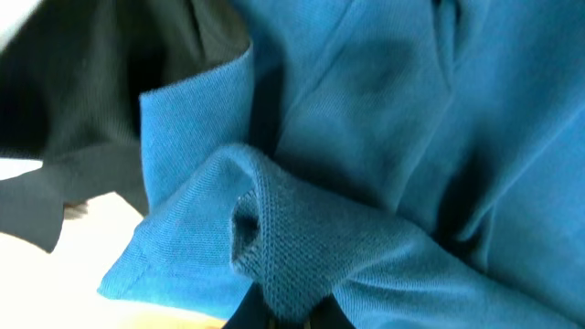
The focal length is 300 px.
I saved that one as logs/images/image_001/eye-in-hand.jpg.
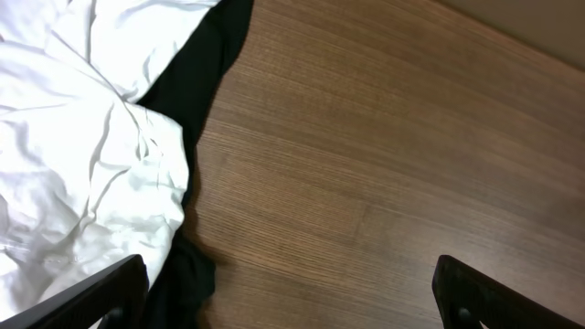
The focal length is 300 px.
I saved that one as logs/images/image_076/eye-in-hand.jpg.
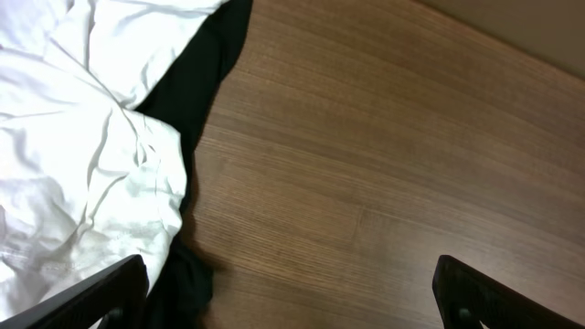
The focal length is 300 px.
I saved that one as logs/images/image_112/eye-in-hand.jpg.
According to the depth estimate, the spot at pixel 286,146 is 331 millimeters from the camera.
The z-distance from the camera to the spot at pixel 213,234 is 305 millimeters.
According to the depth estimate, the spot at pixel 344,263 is 327 millimeters from the camera.
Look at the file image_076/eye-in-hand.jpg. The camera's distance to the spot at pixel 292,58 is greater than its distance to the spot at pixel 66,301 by 277 millimeters.
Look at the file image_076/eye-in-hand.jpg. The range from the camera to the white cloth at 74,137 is 255 millimeters.
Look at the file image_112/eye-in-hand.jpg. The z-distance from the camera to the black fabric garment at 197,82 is 312 millimeters.
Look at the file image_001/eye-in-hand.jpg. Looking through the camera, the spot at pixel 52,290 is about 244 millimeters away.
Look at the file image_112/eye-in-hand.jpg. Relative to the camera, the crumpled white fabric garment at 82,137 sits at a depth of 260 millimeters.
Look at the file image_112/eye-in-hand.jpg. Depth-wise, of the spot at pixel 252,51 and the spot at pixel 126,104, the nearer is the spot at pixel 126,104.
